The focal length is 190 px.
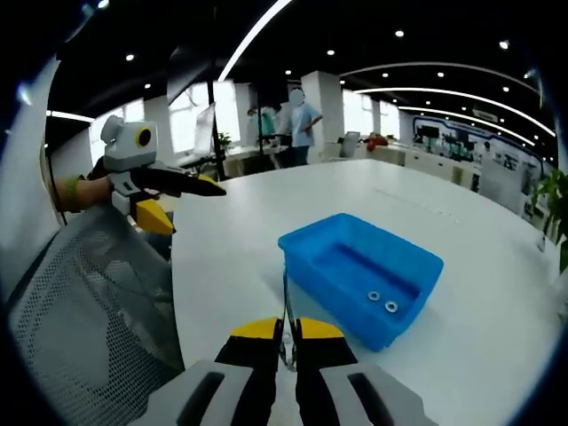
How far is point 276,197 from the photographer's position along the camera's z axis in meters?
0.503

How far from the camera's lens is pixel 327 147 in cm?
308.7

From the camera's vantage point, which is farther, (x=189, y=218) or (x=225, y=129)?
(x=225, y=129)

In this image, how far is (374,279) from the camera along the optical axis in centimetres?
21.4

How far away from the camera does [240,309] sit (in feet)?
0.630

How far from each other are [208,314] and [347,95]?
17.757ft

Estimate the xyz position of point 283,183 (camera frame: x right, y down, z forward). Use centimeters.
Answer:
(-1.0, -14.5, 62.1)

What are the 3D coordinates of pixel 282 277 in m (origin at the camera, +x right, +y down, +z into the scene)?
(-0.005, 0.066, 0.235)

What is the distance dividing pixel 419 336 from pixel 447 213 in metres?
0.413

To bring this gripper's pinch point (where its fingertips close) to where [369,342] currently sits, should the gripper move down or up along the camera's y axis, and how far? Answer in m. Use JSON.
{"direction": "down", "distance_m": 0.044}

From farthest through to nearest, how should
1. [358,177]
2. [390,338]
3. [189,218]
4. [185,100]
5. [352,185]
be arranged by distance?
[185,100], [358,177], [352,185], [189,218], [390,338]

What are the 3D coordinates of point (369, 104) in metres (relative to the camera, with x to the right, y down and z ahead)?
(2.451, -3.592, 4.265)

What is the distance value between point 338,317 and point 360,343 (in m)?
0.037

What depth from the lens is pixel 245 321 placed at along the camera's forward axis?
0.177 meters

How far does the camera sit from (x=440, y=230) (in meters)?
0.304

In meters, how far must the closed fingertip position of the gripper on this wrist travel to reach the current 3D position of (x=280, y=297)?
0.084

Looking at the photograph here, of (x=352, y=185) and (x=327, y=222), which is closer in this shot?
(x=327, y=222)

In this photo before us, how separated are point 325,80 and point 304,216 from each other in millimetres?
4049

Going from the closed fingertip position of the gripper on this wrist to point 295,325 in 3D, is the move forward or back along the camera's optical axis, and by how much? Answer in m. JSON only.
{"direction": "back", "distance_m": 0.033}

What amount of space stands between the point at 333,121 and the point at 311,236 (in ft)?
13.232

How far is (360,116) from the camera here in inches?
168.93

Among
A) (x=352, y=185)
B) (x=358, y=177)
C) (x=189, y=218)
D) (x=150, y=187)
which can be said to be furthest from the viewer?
(x=358, y=177)

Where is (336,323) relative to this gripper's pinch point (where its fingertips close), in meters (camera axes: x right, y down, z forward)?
(0.048, 0.038, 0.043)

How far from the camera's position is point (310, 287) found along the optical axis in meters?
0.197

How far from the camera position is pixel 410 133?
5.074 meters

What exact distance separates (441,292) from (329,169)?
721 millimetres
